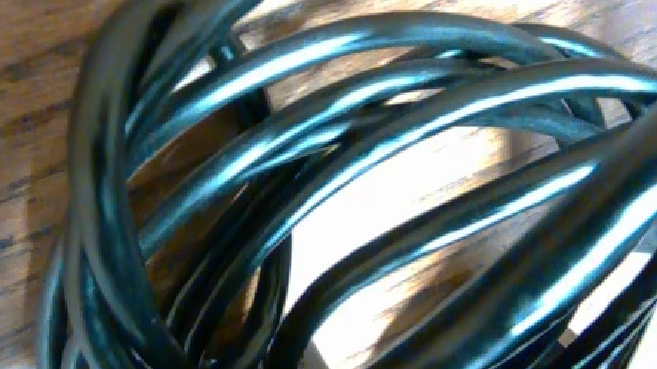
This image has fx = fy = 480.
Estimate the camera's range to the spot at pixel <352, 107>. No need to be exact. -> Roughly 7 cm.
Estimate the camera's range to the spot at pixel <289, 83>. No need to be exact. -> Roughly 7 cm.
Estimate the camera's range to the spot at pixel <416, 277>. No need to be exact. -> Roughly 11 cm.
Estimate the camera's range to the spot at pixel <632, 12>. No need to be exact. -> Roughly 11 cm.
